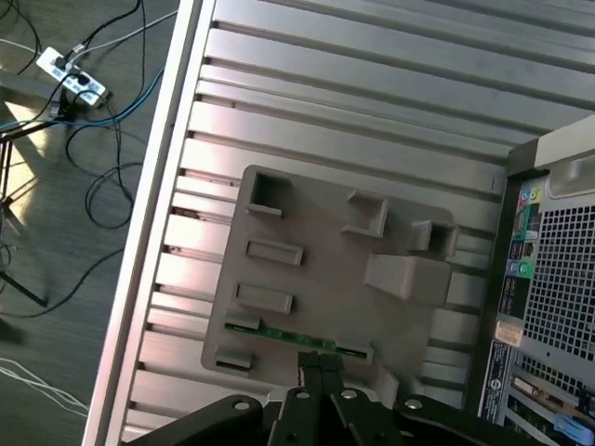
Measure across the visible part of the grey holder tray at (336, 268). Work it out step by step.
Real size ≈ 21.6 cm
Edge pixels: (222, 264), (432, 312)
Apparent size = √((432 - 222)² + (312 - 264)²) = 215 px
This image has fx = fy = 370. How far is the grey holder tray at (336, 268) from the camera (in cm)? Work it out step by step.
Distance from the camera = focal length × real size / apparent size = 370 × 21.6 / 215 = 37.2 cm
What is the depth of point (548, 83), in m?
0.39
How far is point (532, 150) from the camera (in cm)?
33.3
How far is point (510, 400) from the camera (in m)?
0.34
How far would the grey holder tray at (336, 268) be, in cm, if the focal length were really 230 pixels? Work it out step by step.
Distance from the camera = focal length × real size / apparent size = 230 × 21.6 / 215 = 23.1 cm
